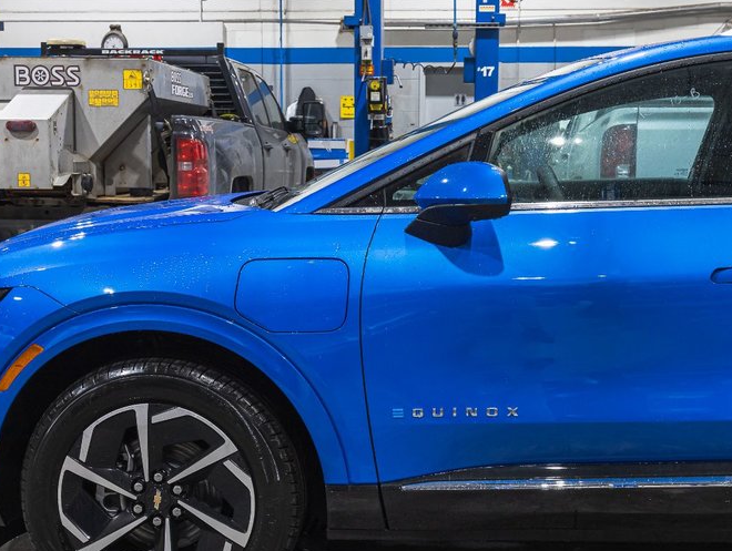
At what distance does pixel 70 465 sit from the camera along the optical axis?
2.78 metres

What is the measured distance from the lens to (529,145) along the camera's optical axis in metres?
2.80

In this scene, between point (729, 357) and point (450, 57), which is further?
point (450, 57)

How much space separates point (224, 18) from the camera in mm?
17276

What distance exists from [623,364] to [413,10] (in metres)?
15.1

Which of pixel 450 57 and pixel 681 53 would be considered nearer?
pixel 681 53

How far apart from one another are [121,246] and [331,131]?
12977mm

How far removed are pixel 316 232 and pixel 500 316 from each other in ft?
1.71

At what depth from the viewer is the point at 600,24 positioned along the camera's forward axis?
16.9 meters

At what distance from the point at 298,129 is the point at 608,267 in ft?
25.6

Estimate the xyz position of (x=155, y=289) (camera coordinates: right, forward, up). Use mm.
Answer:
(-535, 2714, -37)

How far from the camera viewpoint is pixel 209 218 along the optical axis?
2.89m

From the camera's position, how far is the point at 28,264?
9.35 ft

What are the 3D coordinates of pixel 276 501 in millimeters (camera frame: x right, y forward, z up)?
(-232, 2733, -587)

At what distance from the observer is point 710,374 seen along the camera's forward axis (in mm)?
2589

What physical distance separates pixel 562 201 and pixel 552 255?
170 mm

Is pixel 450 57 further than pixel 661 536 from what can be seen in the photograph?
Yes

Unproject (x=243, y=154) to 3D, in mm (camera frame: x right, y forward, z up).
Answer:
(-912, 7975, 898)

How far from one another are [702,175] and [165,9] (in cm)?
1570

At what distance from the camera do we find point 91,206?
24.2 feet

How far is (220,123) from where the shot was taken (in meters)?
7.52
